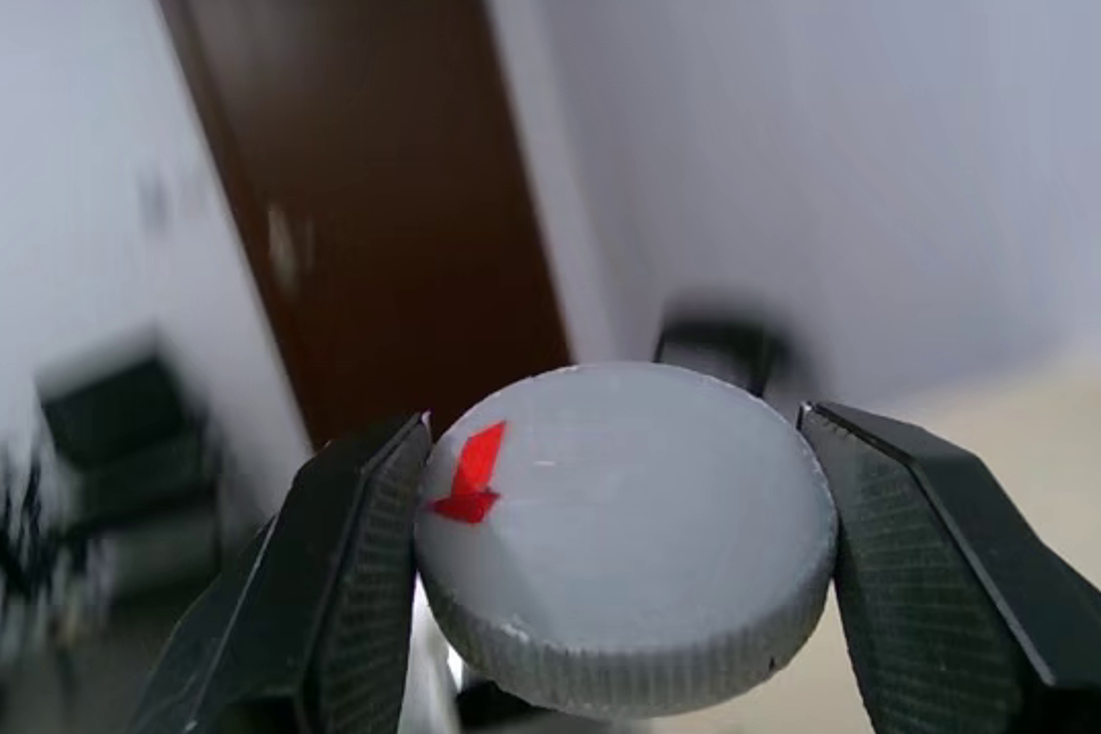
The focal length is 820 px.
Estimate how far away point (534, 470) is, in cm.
9.5
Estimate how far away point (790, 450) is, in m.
0.097
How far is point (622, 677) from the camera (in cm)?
7.8
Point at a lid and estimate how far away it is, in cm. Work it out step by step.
Pixel: (624, 536)
Endpoints: (417, 540), (833, 540)
Apparent size = 833 - 417 = 416 px
True size ~ 4.5 cm
Depth = focal length * true size / apparent size = 820 * 4.5 / 416 = 8.9 cm
